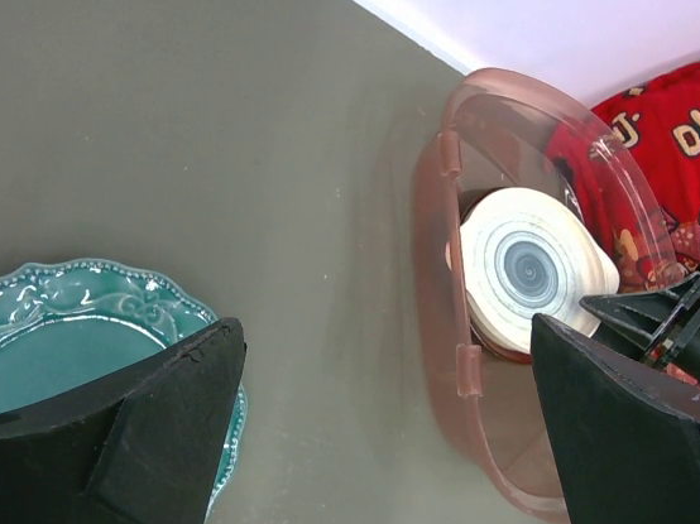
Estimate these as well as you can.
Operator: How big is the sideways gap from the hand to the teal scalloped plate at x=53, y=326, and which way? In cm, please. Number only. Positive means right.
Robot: -21.8
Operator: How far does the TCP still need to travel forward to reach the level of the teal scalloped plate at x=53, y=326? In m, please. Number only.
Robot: 0.092
